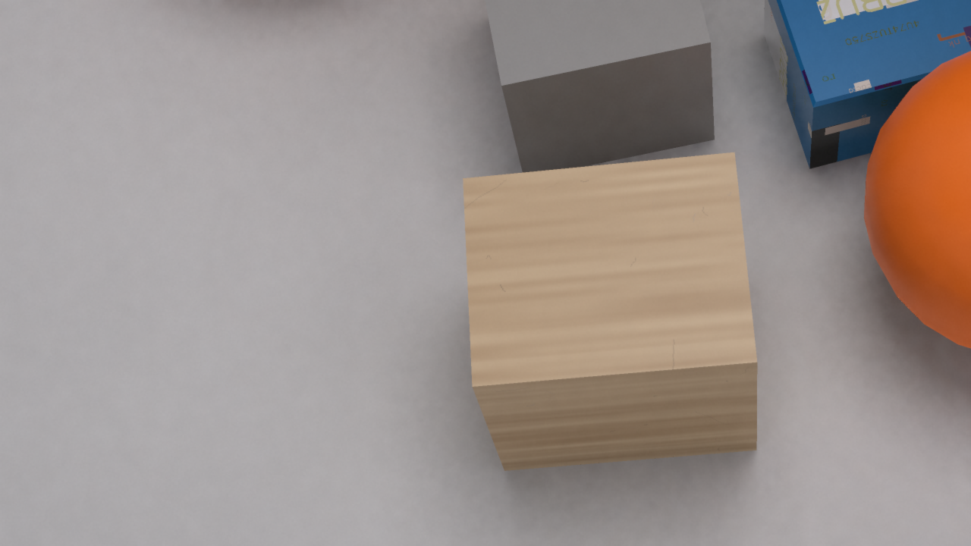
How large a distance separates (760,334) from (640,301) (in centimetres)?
6.4

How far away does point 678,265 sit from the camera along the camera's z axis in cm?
40.7

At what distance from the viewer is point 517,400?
1.346 ft

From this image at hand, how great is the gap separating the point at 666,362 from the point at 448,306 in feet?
0.29

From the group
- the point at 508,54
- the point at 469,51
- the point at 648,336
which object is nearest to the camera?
the point at 648,336

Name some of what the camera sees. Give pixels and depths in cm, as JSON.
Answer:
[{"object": "block", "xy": [611, 312], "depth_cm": 40.4}]

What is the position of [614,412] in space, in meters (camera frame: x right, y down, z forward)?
(0.028, 0.030, 0.420)

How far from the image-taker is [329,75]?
502mm

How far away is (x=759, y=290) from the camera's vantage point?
18.25 inches

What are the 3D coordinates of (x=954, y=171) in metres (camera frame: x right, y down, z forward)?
(0.097, -0.021, 0.404)

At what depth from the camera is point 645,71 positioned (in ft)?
1.46

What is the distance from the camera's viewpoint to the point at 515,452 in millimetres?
442

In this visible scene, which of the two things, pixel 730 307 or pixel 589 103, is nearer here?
pixel 730 307

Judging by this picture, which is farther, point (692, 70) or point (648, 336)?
point (692, 70)

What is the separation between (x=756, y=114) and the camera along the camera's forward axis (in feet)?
1.58

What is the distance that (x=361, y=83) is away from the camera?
0.50 metres

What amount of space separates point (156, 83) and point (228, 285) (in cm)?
6.2

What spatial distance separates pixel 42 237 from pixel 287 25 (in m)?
0.08
